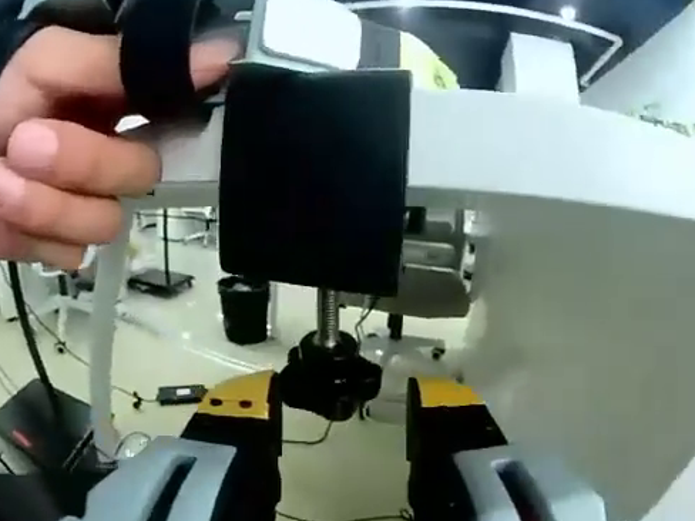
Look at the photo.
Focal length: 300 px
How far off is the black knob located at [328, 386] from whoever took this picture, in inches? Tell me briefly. Depth: 3.9 inches.
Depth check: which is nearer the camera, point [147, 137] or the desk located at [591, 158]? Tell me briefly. The desk located at [591, 158].
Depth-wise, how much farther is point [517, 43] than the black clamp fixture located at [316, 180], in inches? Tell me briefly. About 81.0 inches.
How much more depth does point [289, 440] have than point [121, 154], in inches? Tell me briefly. It's 28.6 inches farther away.
